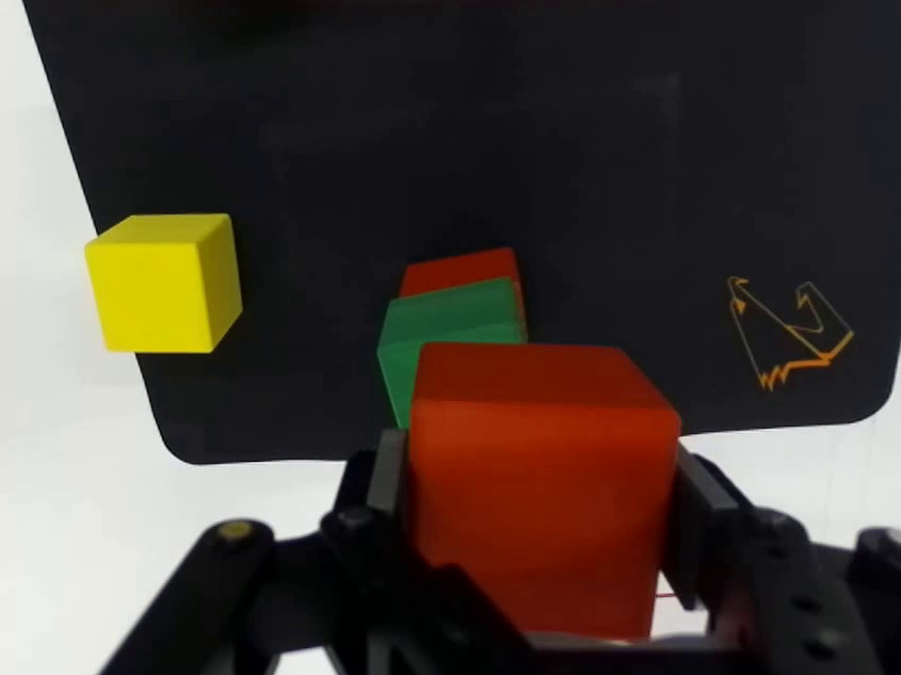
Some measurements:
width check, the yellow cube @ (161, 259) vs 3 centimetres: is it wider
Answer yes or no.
Yes.
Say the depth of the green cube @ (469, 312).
27.6 centimetres.
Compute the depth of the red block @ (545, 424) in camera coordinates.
15.0 centimetres.
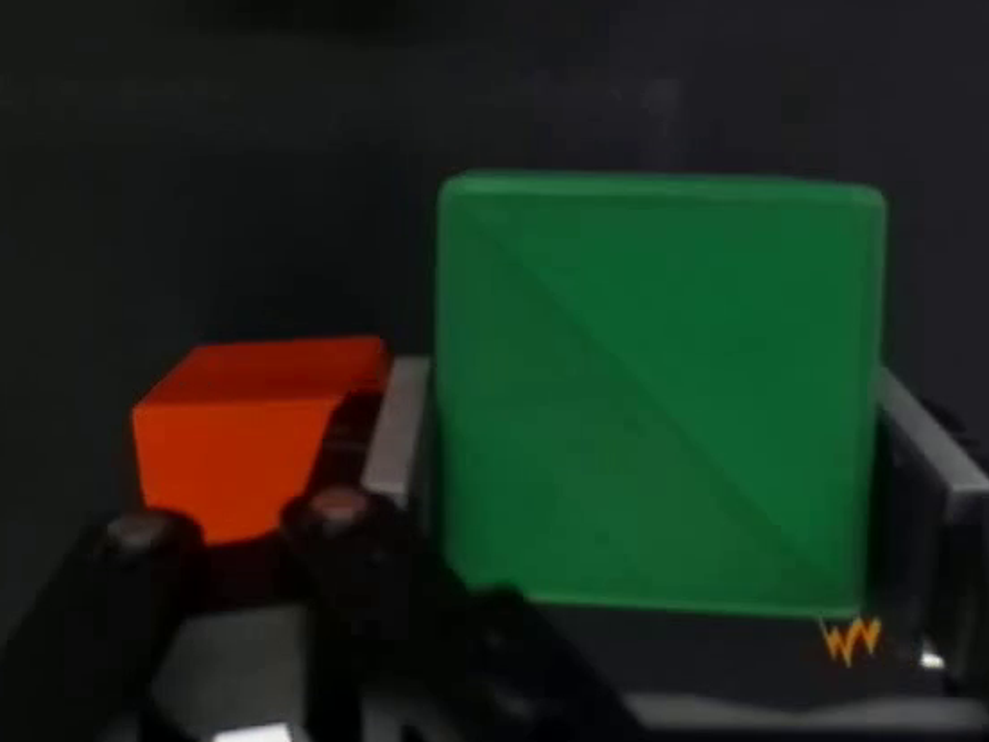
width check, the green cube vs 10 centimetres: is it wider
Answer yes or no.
No.
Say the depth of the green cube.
15.4 centimetres.
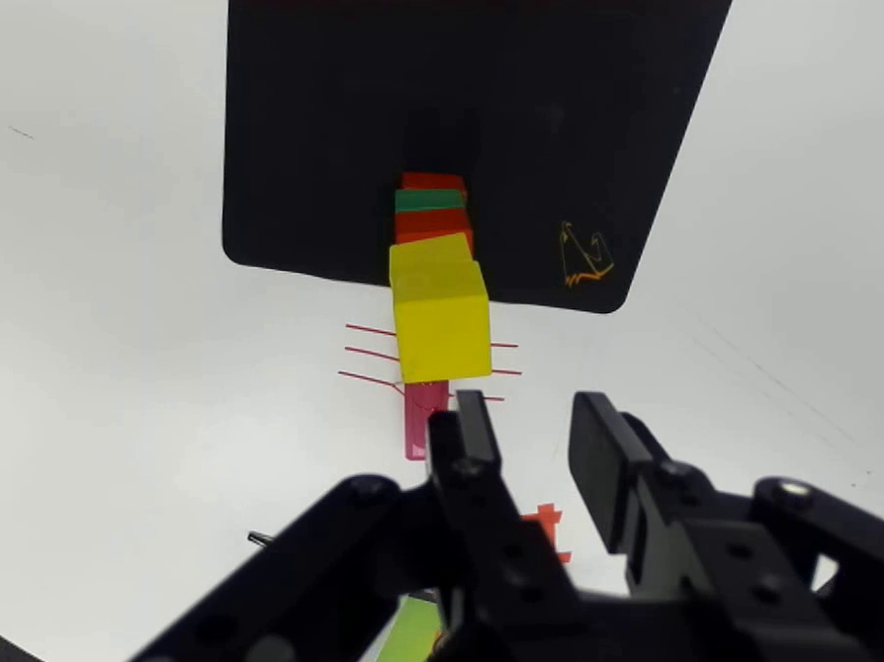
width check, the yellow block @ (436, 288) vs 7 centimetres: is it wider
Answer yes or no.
No.
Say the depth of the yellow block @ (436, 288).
36.2 centimetres.
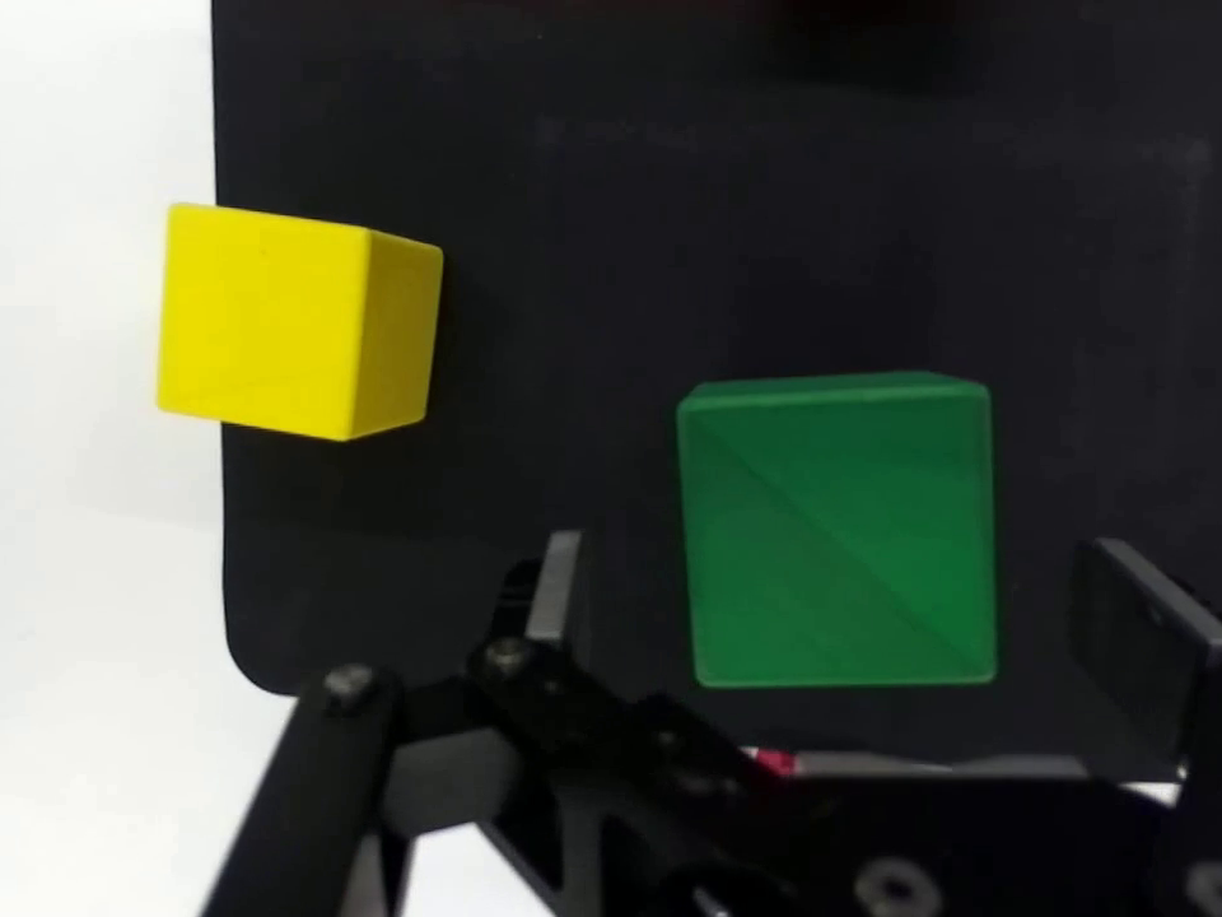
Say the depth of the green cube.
15.4 centimetres.
